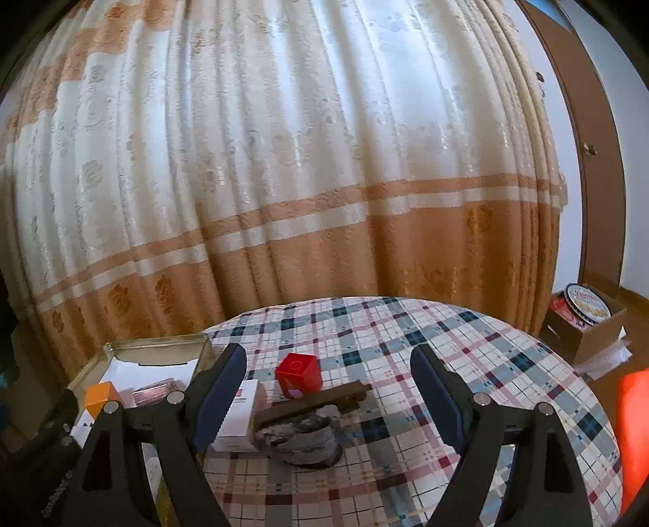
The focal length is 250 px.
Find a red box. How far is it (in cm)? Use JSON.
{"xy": [299, 375], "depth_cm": 21.2}
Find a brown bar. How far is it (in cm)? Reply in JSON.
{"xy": [312, 403], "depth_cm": 19.4}
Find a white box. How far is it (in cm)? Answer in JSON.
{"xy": [239, 418], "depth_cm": 18.4}
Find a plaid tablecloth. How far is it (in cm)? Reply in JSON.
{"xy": [426, 337], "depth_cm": 28.4}
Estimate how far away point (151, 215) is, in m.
0.441
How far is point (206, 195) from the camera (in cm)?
42.8
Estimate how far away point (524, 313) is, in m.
0.537
